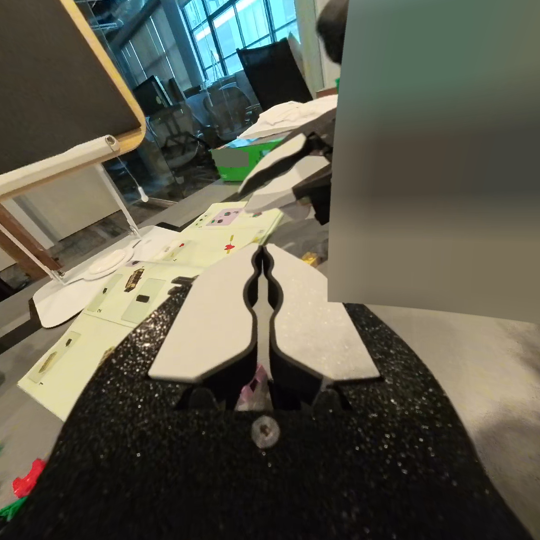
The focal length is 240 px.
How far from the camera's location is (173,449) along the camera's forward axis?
1.87 inches

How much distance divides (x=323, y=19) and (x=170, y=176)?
12.257ft

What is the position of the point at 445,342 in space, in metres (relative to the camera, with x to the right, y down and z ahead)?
(0.118, 0.048, 0.169)

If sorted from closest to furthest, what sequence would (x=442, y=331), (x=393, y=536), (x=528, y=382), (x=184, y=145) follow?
(x=393, y=536)
(x=528, y=382)
(x=442, y=331)
(x=184, y=145)

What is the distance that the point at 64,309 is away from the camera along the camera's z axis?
0.325 meters

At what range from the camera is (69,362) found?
0.242m

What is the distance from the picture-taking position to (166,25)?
4728 mm

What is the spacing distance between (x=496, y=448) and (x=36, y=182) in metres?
0.484

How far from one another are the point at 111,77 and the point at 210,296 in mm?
441

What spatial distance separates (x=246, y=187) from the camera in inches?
10.49

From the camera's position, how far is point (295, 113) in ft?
1.605

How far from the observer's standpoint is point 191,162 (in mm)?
3451

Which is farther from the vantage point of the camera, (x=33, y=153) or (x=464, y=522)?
(x=33, y=153)

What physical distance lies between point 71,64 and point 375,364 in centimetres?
48.9

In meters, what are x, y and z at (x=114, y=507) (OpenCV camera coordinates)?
(-0.026, 0.039, 0.041)

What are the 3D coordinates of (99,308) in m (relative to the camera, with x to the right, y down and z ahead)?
(-0.203, 0.045, 0.283)

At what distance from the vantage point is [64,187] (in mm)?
2876

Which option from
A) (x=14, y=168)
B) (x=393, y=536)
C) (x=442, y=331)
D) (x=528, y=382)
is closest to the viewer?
(x=393, y=536)

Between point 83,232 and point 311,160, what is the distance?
145.64 inches

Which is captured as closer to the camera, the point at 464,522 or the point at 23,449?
the point at 464,522

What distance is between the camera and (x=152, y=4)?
4.467 meters

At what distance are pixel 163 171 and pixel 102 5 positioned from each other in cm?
349.1

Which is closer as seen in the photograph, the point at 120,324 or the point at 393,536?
the point at 393,536
